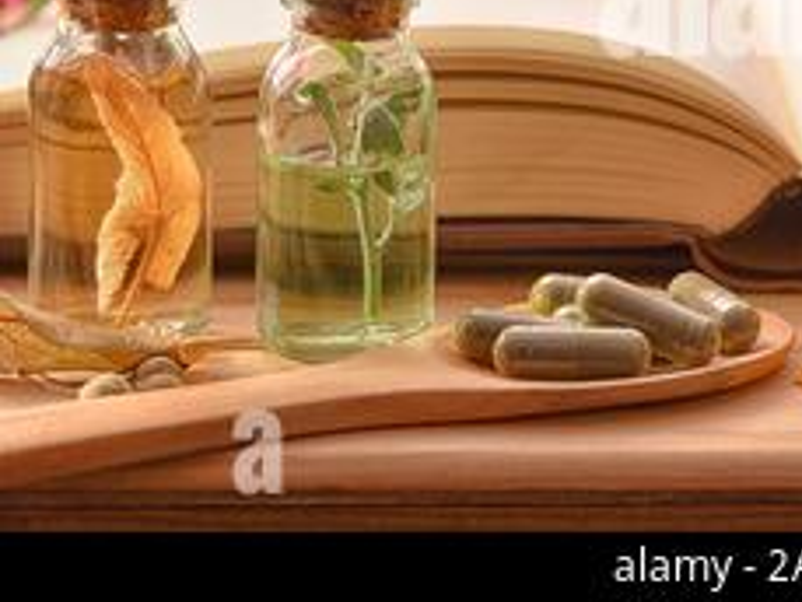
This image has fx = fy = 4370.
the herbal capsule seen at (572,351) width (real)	0.3in
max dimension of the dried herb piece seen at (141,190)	1.4in
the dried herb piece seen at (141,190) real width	0.5in
